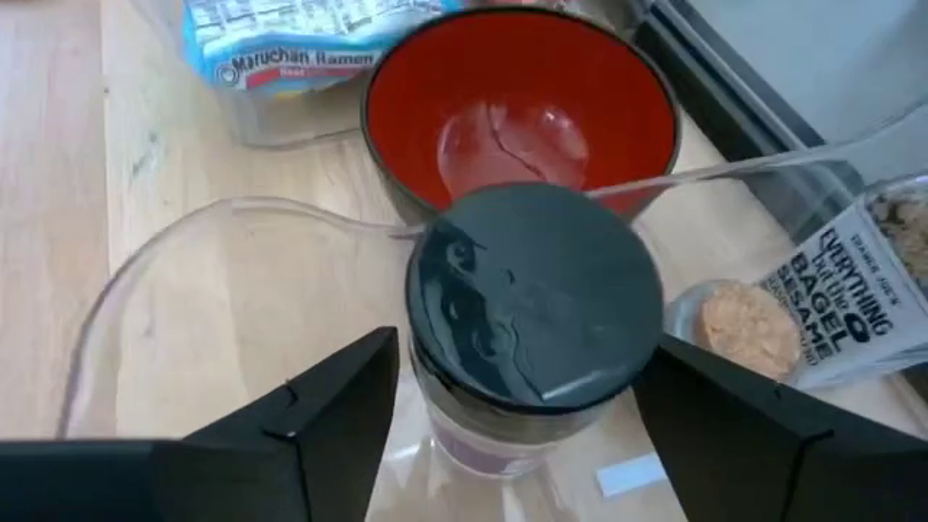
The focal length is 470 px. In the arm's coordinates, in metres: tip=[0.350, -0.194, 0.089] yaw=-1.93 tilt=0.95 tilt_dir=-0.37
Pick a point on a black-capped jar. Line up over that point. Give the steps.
Black-capped jar: at (529, 326)
Going straight down, the gripper lands at: (511, 342)
Offset right in the image ≈ -0.001 m
Offset up in the image ≈ -0.012 m (measured in the arm's xy plane; from this camera angle, the point appears above the landing spot)
Image right, in the arm's axes = (cos(yaw), sin(yaw)) = (cos(-1.93), sin(-1.93)) = (-0.352, -0.936)
Image up, in the arm's axes = (-sin(yaw), cos(yaw)) = (0.936, -0.352)
Move = offset right × image right + offset up × image up = -0.001 × (-0.352, -0.936) + (-0.012) × (0.936, -0.352) = (-0.011, 0.005) m
New position = tip + move = (0.350, -0.194) + (-0.011, 0.005) = (0.339, -0.189) m
Length of the move = √((-0.011)² + 0.005²) = 0.012 m
Lined up to begin with (within 0.02 m)? 0.012 < 0.02, so yes
